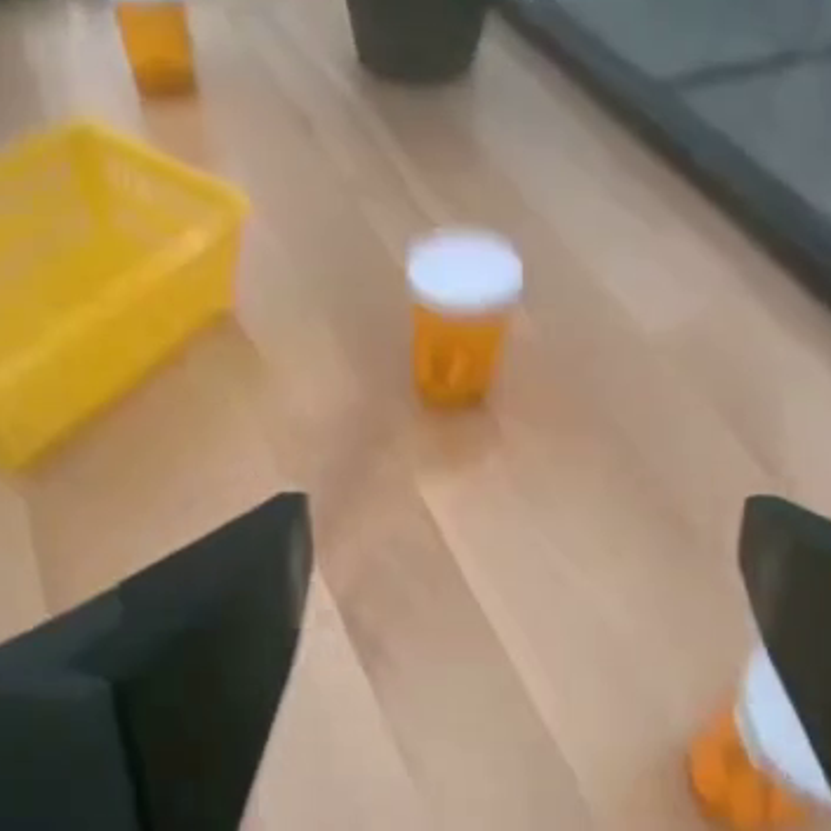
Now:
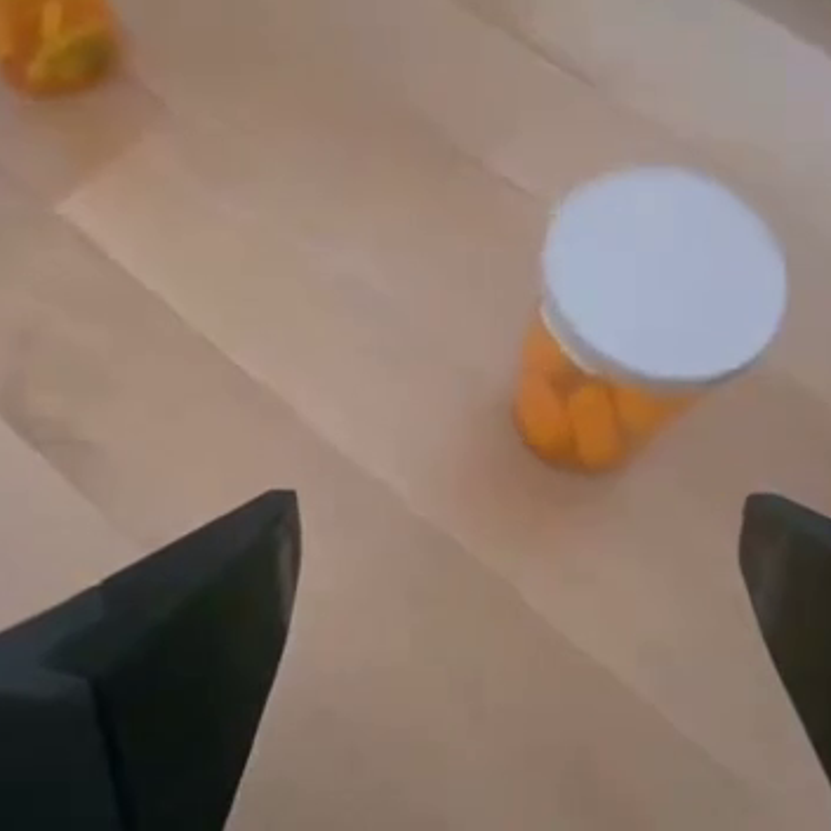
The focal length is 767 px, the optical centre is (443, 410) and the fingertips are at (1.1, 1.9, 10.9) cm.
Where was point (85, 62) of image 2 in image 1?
[467, 399]
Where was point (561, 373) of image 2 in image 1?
[734, 754]
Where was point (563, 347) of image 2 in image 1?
[742, 738]
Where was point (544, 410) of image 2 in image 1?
[713, 773]
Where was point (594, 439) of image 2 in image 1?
[745, 814]
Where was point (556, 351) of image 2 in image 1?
[735, 739]
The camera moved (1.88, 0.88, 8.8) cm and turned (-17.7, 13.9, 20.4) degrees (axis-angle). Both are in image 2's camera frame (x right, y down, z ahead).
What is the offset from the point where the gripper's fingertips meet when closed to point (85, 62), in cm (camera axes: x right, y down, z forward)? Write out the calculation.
Match in image 1: (467, 399)
Lens distortion: small
Without the rotation = (467, 399) rotated by (17.7, -13.9, -20.4) degrees = (227, 180)
Shift in x = 227 - 85 = 142 px
Pixels from centre = 227 - 443 = -216 px
Depth = (focal length * move right - pixels from centre * move ahead) / shift = (767 * 1.88 - (-216) * 8.8) / 142 = (1441.96 - (-1900.8)) / 142 = 3342.76 / 142 = 23.5 cm
Right of the camera ≈ -11.1 cm
Down from the camera ≈ -10.8 cm
Offset = (right, down, depth) - fingertips = (-11.1, -10.8, 23.5) - (1.1, 1.9, 10.9) = (-12.2, -12.7, 12.6) cm
Between the fingers? no
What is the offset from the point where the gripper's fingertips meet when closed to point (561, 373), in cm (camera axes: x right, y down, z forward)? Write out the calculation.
Match in image 1: (734, 754)
Lens distortion: small
Without the rotation = (734, 754) rotated by (17.7, -13.9, -20.4) degrees = (574, 413)
Shift in y = 413 - 373 = 40 px
Pixels from centre = 413 - 410 = 3 px
Depth = (focal length * move down - pixels from centre * move ahead) / shift = (767 * 0.88 - 3 * 8.8) / 40 = (674.96 - 26.4) / 40 = 648.56 / 40 = 16.2 cm
Right of the camera = (x - centre x) * depth / focal length = (561 - 443) * 16.2 / 767 = 2.5 cm
Down from the camera = (y - centre y) * depth / focal length = (373 - 410) * 16.2 / 767 = -0.8 cm
Offset = (right, down, depth) - fingertips = (2.5, -0.8, 16.2) - (1.1, 1.9, 10.9) = (1.4, -2.7, 5.3) cm
Between the fingers? no
